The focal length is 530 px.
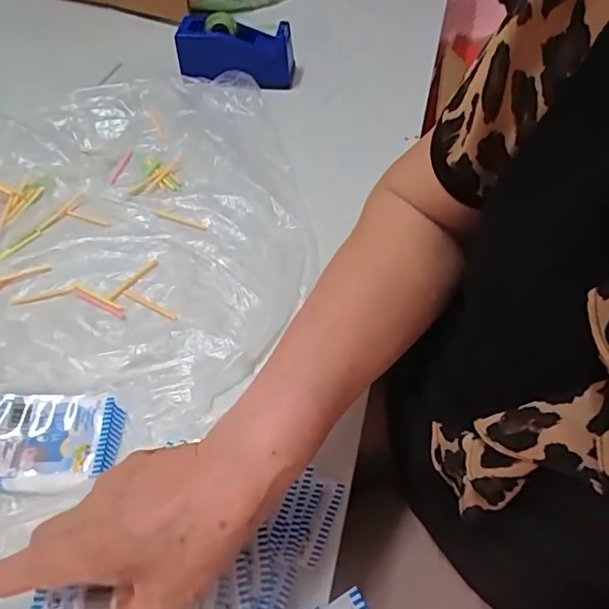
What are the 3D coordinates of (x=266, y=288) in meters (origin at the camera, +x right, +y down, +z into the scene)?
(-0.036, -0.015, 0.495)

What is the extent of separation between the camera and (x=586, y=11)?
0.763 ft

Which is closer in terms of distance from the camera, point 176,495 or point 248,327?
point 176,495

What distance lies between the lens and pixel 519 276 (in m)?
0.45

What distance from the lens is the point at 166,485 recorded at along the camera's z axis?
0.27 meters

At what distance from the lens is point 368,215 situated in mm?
365

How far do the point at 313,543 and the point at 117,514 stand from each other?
0.492 ft

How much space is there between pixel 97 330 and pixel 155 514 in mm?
245

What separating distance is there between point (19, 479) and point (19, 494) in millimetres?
11

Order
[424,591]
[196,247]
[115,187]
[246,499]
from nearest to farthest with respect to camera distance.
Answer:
[246,499] < [424,591] < [196,247] < [115,187]

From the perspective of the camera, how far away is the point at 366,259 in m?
0.34

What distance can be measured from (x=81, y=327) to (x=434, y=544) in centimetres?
35.0

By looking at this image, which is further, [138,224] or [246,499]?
[138,224]

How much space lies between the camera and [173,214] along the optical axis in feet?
1.82

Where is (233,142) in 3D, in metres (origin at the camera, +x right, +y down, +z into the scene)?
(-0.082, -0.185, 0.601)

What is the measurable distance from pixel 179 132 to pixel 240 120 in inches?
2.92

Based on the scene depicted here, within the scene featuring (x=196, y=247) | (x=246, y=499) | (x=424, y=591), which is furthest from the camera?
(x=196, y=247)

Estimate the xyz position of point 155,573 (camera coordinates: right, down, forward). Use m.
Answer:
(-0.072, 0.130, 0.252)

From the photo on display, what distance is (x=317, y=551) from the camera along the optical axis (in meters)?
0.35

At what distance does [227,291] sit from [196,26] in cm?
39.3

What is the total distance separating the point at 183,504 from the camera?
0.848 feet

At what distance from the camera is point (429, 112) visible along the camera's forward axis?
70.2cm

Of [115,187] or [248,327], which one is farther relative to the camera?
[115,187]
